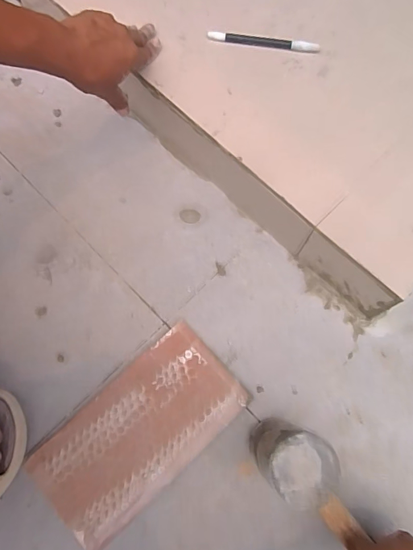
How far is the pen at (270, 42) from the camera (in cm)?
51.5
